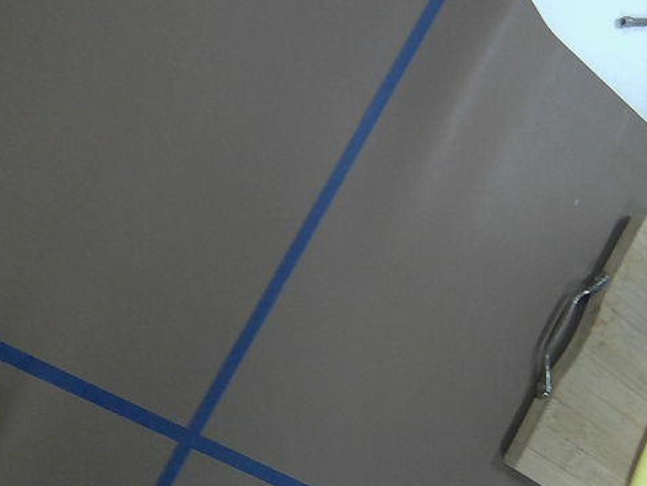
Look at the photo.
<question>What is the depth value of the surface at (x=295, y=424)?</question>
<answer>In camera coordinates, the surface at (x=295, y=424) has a depth of 43.5 cm.</answer>
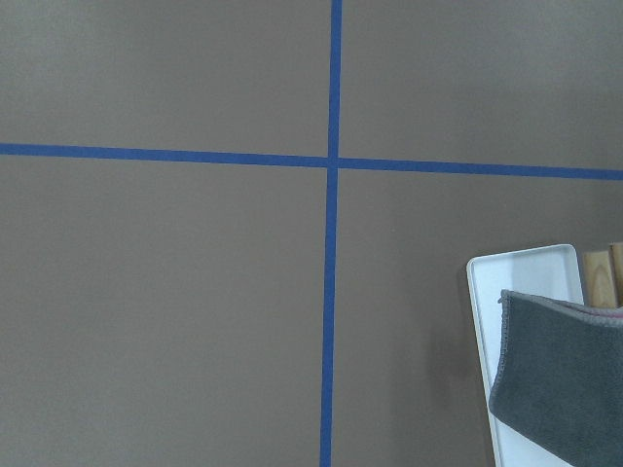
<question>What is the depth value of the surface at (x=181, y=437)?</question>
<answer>In camera coordinates, the surface at (x=181, y=437) has a depth of 39.6 cm.</answer>
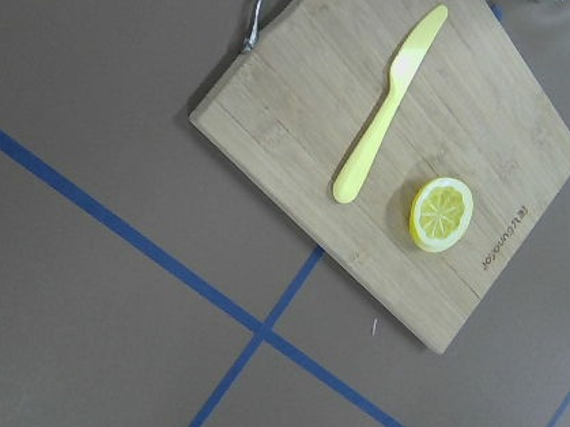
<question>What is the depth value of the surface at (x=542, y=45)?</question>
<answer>In camera coordinates, the surface at (x=542, y=45) has a depth of 58.5 cm.</answer>
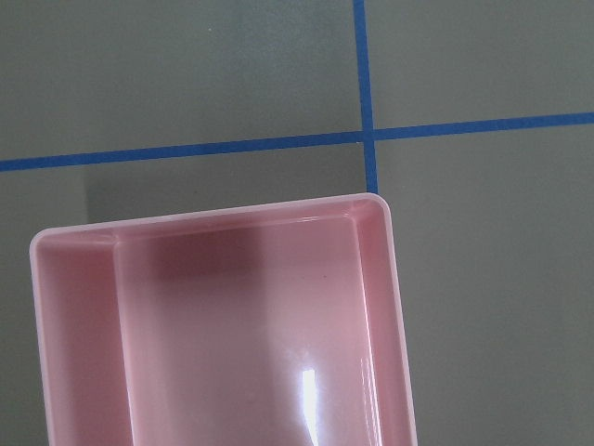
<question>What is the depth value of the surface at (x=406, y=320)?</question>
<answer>In camera coordinates, the surface at (x=406, y=320) has a depth of 38.7 cm.</answer>
